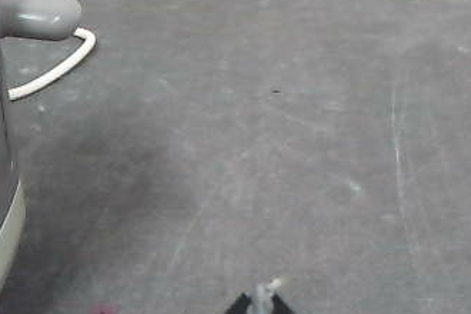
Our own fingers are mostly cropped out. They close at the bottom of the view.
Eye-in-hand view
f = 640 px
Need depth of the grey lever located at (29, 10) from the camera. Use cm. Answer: 24.1 centimeters
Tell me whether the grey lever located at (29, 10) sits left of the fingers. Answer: yes
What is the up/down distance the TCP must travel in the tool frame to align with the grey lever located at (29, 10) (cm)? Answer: up: 4.5 centimeters
